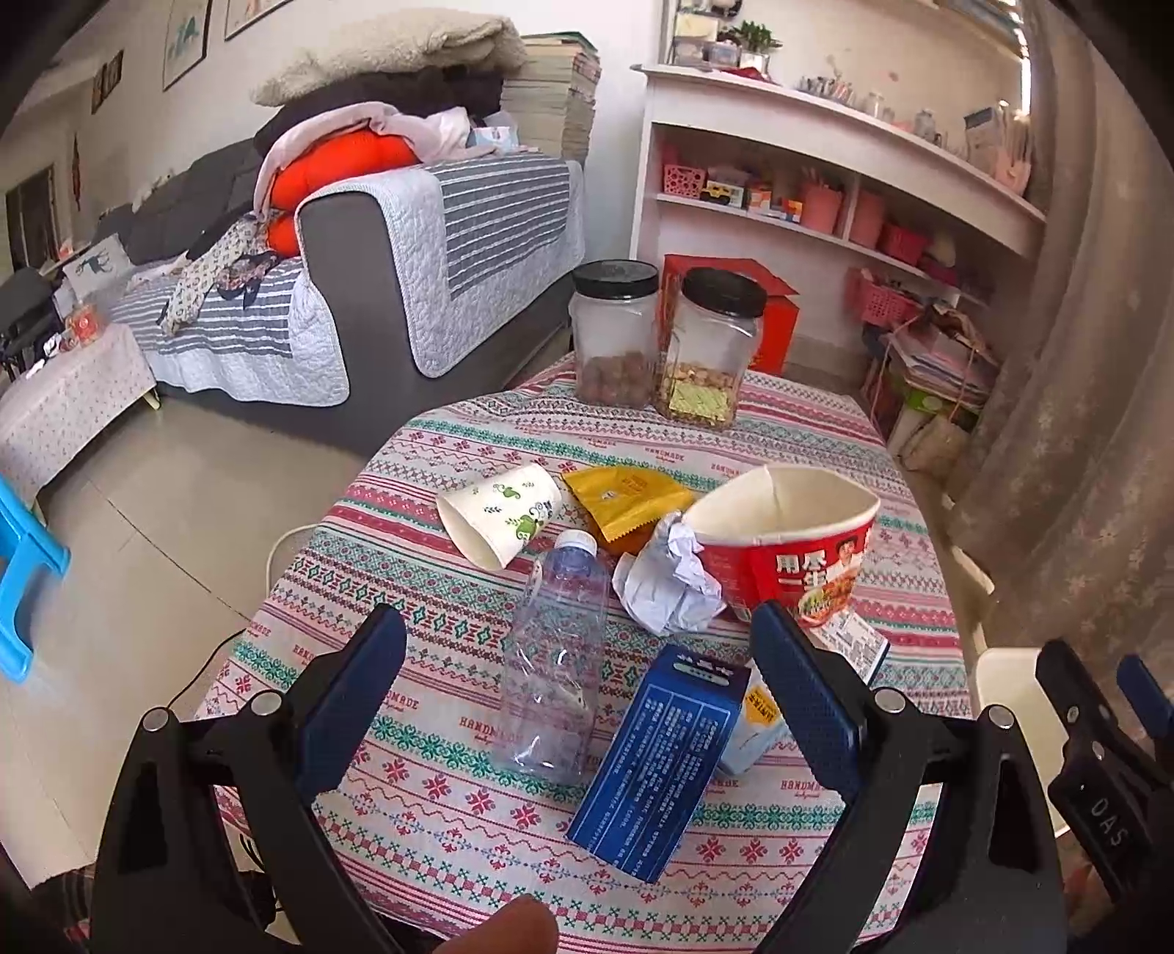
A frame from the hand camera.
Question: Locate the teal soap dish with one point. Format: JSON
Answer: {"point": null}

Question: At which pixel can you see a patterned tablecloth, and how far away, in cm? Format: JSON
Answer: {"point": [441, 800], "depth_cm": 21.6}

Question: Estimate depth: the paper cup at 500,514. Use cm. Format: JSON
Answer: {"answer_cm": 33.1}

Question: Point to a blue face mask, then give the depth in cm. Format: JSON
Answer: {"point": null, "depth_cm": null}

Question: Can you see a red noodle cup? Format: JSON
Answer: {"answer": true}

